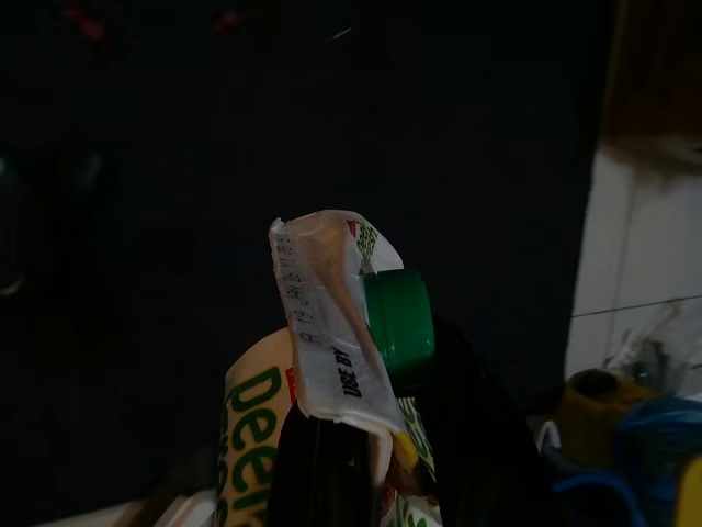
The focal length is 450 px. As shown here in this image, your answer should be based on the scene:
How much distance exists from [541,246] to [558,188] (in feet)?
0.36

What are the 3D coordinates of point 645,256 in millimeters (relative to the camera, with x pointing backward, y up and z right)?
(-897, -2, 588)

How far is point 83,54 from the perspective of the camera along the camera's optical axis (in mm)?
483

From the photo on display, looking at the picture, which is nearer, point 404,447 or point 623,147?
point 404,447

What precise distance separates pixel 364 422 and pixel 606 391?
40.05 inches

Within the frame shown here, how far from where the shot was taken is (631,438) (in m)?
0.78

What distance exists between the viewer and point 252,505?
0.11 metres

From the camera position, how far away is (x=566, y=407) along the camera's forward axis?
89.1 centimetres

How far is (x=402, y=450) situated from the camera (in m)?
0.07

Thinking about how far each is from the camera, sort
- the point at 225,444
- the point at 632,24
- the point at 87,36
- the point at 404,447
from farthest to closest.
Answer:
the point at 632,24 > the point at 87,36 > the point at 225,444 > the point at 404,447

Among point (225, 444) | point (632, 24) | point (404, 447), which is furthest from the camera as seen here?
point (632, 24)

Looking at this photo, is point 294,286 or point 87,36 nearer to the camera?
point 294,286

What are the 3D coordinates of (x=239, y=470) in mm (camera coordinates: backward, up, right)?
(-115, -57, -32)

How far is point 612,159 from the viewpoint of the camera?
2.719 feet

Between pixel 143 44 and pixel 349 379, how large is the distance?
56.5 cm

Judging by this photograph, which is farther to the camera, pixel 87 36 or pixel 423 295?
pixel 87 36

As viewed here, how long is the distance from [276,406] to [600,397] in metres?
0.96

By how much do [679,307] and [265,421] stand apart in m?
1.12

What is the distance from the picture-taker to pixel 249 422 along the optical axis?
0.391 ft

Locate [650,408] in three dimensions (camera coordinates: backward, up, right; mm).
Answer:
(-789, -278, 528)

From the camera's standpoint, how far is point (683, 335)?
3.245ft

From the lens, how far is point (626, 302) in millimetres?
909

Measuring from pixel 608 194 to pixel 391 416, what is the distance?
36.08 inches
